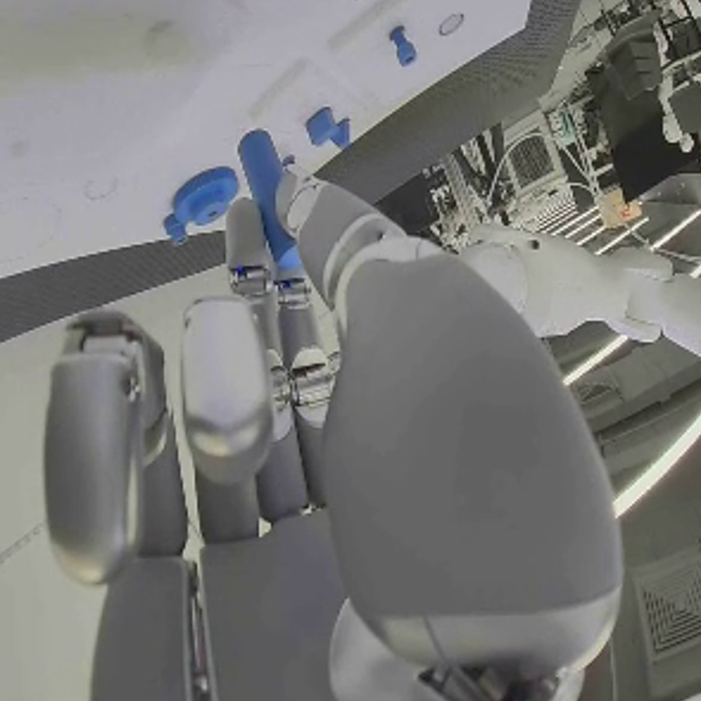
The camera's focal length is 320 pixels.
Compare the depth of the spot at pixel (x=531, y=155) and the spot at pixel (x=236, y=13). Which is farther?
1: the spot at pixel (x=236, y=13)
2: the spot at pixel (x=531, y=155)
2
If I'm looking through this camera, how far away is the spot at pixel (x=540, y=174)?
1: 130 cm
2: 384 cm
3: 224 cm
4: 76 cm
3
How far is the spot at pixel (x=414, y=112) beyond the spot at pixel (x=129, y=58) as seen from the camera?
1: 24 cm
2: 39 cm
1
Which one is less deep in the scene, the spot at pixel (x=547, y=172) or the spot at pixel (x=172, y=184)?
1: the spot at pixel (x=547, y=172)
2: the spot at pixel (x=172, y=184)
2
